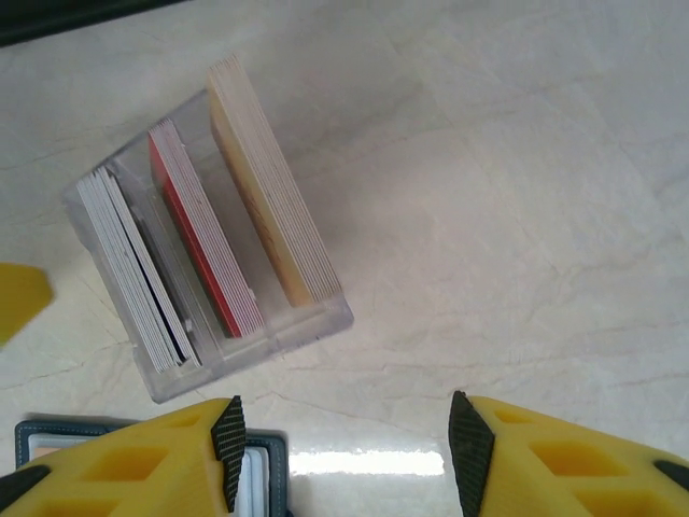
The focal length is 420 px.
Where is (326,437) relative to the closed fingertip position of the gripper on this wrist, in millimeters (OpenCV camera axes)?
(-8, 58, 128)

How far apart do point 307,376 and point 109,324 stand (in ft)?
0.38

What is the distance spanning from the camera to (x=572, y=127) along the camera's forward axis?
7.70 inches

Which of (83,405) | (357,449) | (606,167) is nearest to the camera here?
(606,167)

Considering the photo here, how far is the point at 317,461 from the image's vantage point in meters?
0.22

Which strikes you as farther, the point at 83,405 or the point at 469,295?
the point at 83,405

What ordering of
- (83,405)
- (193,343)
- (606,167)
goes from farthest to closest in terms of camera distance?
(83,405), (606,167), (193,343)

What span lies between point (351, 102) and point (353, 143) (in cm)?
2.0

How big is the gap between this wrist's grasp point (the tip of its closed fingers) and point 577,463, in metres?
0.04

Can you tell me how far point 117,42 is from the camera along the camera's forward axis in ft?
0.74

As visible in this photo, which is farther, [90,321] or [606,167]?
[90,321]

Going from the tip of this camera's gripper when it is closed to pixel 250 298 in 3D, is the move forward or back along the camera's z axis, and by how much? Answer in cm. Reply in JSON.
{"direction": "forward", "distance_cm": 6.2}

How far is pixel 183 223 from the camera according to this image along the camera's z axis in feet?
0.55

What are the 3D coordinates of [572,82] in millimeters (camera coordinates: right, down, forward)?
(108, -82, 194)

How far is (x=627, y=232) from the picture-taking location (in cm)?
19.5

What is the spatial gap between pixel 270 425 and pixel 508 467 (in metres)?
0.18

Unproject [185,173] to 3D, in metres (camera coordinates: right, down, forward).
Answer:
(-0.057, -0.032, 0.155)

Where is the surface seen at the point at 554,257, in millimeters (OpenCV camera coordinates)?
(102, -1, 200)

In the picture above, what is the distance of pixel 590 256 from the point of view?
198 mm

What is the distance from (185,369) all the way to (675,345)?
0.22m

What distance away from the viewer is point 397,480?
0.712 ft

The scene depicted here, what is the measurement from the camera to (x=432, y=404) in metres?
0.21

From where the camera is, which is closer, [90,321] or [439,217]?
[439,217]

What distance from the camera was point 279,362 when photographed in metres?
0.22

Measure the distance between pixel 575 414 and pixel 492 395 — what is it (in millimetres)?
39

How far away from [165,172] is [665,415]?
246 millimetres

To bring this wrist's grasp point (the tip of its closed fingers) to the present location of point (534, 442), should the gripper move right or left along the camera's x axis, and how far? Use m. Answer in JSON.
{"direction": "right", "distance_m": 0.031}
